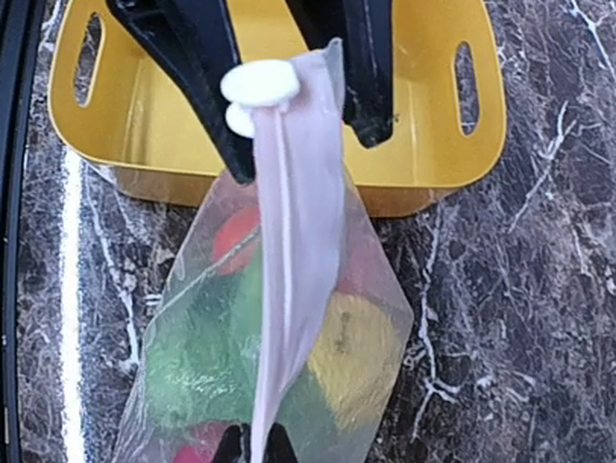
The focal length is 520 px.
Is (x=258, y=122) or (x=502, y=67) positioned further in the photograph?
(x=502, y=67)

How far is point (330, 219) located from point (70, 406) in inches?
13.92

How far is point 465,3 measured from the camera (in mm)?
379

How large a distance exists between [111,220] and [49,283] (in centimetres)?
7.3

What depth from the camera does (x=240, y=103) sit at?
3.73 inches

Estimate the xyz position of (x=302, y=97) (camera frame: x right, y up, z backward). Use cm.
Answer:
(-0.1, 2.5, -9.4)

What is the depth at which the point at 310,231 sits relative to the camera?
9.2cm

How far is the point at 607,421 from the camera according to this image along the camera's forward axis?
16.31 inches

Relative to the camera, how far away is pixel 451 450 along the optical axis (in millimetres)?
392

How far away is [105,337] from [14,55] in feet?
0.934

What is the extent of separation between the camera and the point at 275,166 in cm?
9.0

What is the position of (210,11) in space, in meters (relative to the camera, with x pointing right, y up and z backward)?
(-0.020, 0.047, -0.102)

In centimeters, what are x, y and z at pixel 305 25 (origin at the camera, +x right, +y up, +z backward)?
(0.0, 6.2, -14.9)

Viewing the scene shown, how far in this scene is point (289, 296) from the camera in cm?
8.4

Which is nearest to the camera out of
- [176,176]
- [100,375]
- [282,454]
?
[282,454]

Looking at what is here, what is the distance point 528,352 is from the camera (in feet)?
1.381

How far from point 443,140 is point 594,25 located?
310 millimetres

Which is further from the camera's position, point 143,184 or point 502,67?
point 502,67

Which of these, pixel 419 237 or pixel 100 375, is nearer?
pixel 100 375

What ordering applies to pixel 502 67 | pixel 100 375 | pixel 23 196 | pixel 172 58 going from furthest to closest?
pixel 502 67 → pixel 23 196 → pixel 100 375 → pixel 172 58

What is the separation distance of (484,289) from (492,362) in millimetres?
62

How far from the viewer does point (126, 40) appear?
0.412 metres

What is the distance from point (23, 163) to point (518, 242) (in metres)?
0.444
